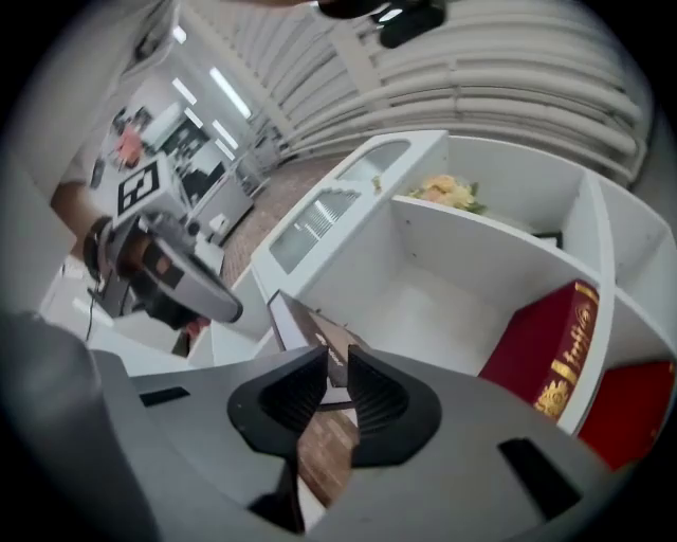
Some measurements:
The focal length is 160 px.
Q1. What's nearer the camera in this picture, the spot at pixel <455, 361> or the spot at pixel <249, 327>?
A1. The spot at pixel <455, 361>.

Q2. What's nearer the camera in this picture, the spot at pixel <261, 342> or the spot at pixel <261, 203>?
A2. The spot at pixel <261, 342>.

Q3. What's nearer the camera in this picture, the spot at pixel <256, 355> or the spot at pixel <352, 329>?
A3. The spot at pixel <256, 355>.

